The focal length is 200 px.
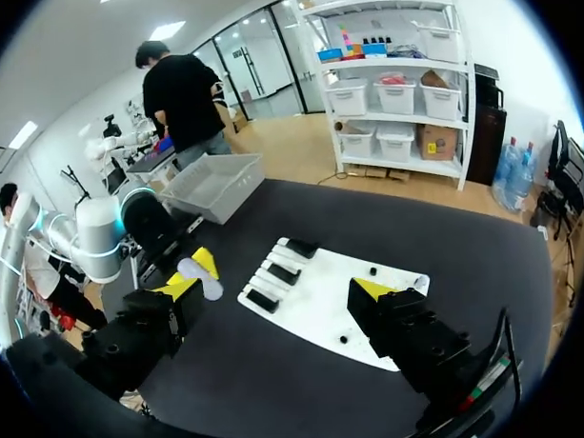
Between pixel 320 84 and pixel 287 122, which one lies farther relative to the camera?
pixel 287 122

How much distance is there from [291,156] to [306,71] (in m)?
1.859

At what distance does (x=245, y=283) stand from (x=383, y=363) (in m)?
0.280

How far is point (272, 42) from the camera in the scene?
8.309ft

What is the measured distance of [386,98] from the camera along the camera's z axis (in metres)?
1.097

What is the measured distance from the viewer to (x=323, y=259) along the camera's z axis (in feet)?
1.156

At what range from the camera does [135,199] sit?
20.5cm

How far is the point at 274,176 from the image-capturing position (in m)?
2.088

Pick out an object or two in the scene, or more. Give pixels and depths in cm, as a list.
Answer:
- board (318, 304): 29.5 cm

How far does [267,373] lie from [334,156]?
6.844ft

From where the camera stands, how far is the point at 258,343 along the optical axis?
273 millimetres

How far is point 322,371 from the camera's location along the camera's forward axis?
21.9cm

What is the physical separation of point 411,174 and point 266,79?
127.05 inches

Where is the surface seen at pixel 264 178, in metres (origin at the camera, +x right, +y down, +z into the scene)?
(-0.086, -0.127, 0.619)

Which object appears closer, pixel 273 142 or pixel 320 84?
pixel 320 84

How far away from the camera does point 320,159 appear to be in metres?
2.077

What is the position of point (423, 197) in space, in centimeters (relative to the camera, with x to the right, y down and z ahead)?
(102.3, -15.5, 132.0)
